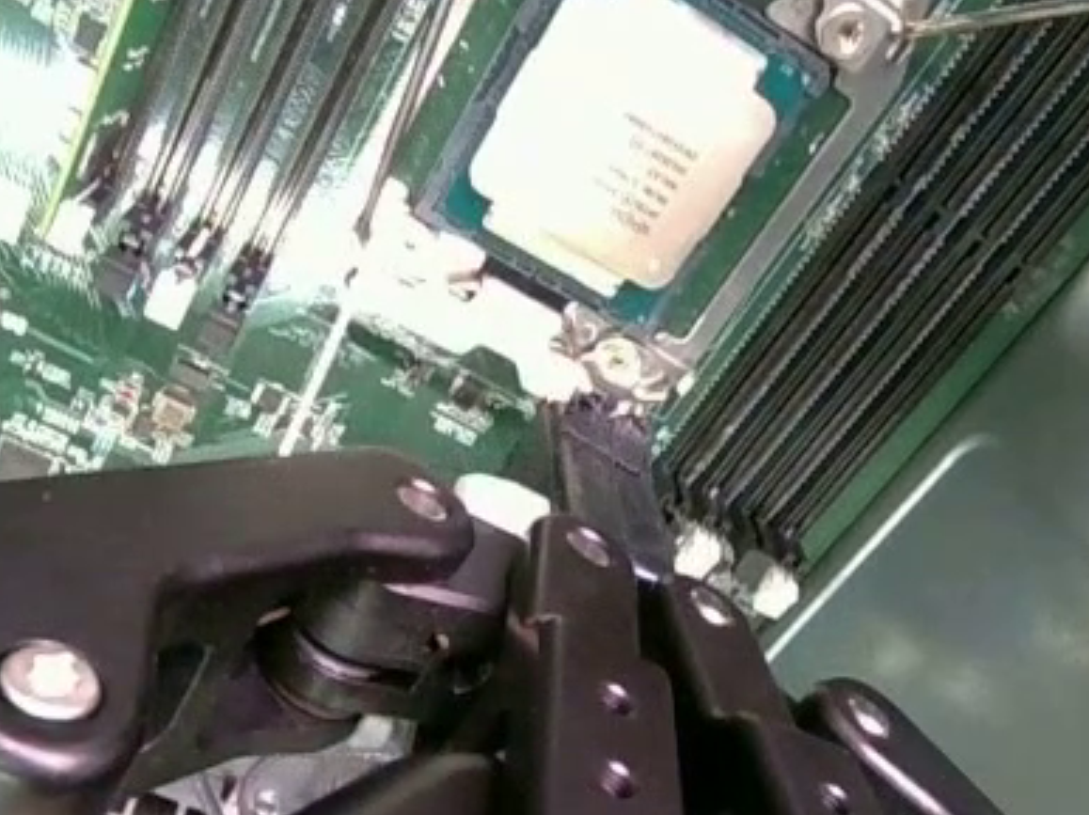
**What does the cpu measure across in mm?**
About 43mm.

**Estimate the distance from the camera to the cpu. Use mm.**
About 191mm.

